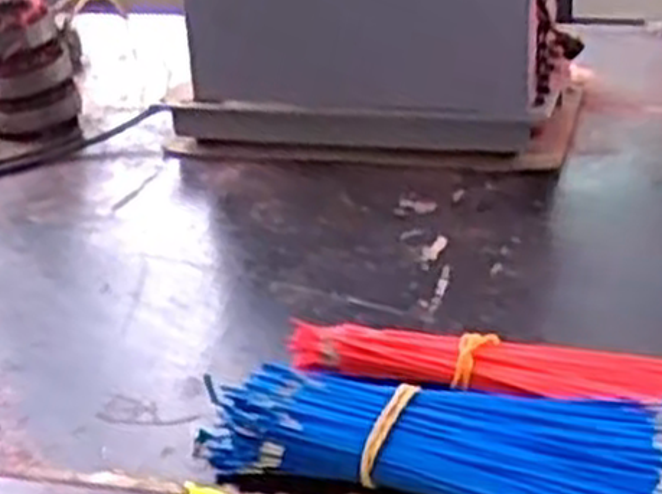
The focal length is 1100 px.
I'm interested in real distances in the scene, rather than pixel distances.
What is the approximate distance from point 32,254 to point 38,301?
8.3 centimetres

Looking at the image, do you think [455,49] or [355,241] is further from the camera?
[455,49]

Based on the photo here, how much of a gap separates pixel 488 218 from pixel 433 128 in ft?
0.398

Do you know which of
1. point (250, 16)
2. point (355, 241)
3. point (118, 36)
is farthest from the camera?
point (118, 36)

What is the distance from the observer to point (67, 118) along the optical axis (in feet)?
3.506

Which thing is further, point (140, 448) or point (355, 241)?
point (355, 241)

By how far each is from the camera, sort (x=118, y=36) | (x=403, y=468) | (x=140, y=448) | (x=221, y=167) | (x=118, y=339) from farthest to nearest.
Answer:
(x=118, y=36) → (x=221, y=167) → (x=118, y=339) → (x=140, y=448) → (x=403, y=468)

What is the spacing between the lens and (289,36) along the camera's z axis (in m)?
1.076

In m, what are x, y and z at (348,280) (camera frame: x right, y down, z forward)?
(0.012, 0.022, 0.742)

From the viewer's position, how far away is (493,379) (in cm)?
59.4

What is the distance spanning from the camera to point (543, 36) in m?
0.909

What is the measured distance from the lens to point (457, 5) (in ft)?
3.243

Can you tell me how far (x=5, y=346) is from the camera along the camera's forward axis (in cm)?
69.0

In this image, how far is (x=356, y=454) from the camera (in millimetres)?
527

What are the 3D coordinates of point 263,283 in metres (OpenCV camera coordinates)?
(-0.045, 0.024, 0.752)

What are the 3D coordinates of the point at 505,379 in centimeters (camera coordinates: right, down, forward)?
(9.4, 7.2, 59.5)

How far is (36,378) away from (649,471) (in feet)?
1.151

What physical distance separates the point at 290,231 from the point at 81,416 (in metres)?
0.254

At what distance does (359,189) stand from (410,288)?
0.571 feet

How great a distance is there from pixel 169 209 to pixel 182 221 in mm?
32

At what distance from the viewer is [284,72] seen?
1143 millimetres

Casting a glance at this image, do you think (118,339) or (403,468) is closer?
(403,468)

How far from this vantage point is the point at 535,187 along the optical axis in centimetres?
86.0
